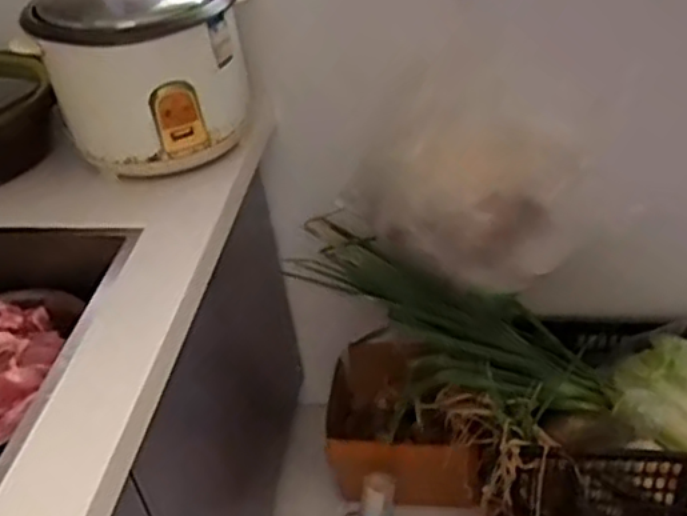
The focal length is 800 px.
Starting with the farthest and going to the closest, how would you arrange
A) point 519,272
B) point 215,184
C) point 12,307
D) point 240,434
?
point 240,434, point 519,272, point 215,184, point 12,307

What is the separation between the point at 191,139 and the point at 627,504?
1.078 metres

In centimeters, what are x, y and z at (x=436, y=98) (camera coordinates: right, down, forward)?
(16.2, -27.5, 139.1)

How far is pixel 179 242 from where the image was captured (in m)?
1.025

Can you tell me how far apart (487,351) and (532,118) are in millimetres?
423

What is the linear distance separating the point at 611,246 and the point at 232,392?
855 mm

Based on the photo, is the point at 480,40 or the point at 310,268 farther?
the point at 310,268

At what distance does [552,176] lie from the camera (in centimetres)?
145.2

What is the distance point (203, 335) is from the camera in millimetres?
1696

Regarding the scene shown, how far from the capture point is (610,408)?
1.543m

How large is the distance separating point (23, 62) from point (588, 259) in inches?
43.57

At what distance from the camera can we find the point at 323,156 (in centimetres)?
151.3

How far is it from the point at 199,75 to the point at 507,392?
729 millimetres

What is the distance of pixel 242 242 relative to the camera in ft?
5.601

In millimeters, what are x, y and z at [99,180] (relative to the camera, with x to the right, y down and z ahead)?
(-389, -122, 1316)

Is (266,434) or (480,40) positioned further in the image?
(266,434)

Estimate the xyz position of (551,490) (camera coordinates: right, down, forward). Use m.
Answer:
(0.405, 0.452, 1.525)

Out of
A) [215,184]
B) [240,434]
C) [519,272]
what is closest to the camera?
[215,184]

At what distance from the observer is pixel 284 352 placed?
1804mm

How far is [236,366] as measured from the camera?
1.749m

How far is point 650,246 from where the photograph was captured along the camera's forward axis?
1.652 metres

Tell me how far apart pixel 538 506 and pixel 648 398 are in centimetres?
29.9

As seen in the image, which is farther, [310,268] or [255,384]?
[255,384]
